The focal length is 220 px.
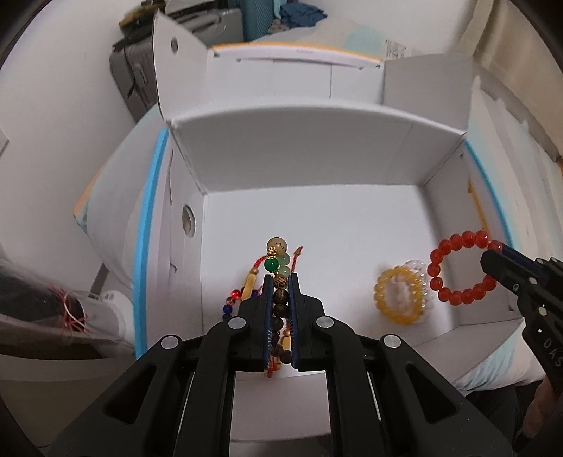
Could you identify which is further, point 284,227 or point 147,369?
point 284,227

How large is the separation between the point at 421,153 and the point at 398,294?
0.18 meters

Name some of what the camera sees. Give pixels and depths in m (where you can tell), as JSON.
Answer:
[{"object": "open white cardboard box", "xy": [317, 225], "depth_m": 0.254}, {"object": "yellow bead bracelet", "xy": [399, 294]}, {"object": "ring", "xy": [461, 269]}, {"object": "brown wooden bead bracelet", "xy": [280, 297]}]

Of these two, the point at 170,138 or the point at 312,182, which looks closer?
the point at 170,138

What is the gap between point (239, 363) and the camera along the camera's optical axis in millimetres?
67

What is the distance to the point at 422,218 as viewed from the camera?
10.38 inches

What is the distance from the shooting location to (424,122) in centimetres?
17.3

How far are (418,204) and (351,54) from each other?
1.028 feet

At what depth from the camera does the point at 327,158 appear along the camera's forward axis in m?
0.23

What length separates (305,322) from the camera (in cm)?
8.2

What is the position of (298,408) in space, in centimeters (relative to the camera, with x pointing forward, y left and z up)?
(17.0, -1.9, -18.6)

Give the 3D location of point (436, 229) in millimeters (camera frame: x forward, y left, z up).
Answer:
(258, -229, 3)

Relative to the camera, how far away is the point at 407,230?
0.839 ft

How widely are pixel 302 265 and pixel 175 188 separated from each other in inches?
6.03

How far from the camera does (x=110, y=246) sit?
259 mm

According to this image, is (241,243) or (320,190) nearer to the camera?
(241,243)

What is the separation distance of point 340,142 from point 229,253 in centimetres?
16.9

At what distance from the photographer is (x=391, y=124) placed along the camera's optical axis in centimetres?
17.9
